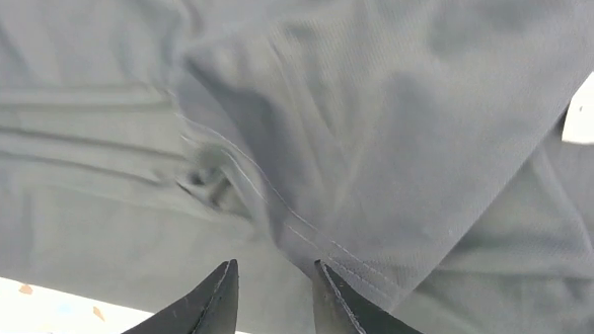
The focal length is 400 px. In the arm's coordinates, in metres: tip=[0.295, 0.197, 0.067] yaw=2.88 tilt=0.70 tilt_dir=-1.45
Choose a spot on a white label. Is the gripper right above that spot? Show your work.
White label: pixel (579, 122)
Going straight down, the gripper lands at: (309, 231)
Gap right in the picture: about 0.110 m
Gap up in the picture: about 0.054 m
Picture right, in the arm's axes = (cos(yaw), sin(yaw)) = (cos(2.88), sin(2.88)) = (-0.966, 0.259)
Picture up, in the arm's axes = (-sin(yaw), cos(yaw)) = (-0.259, -0.966)
Move = gap right * picture right + gap up * picture up = 0.110 * (-0.966, 0.259) + 0.054 * (-0.259, -0.966) = (-0.120, -0.024) m
New position = tip + move = (0.295, 0.197) + (-0.120, -0.024) = (0.175, 0.173) m
Length of the move = sqrt((-0.120)^2 + (-0.024)^2) = 0.122 m
Lined up (within 0.02 m)? 0.122 >= 0.02, so no
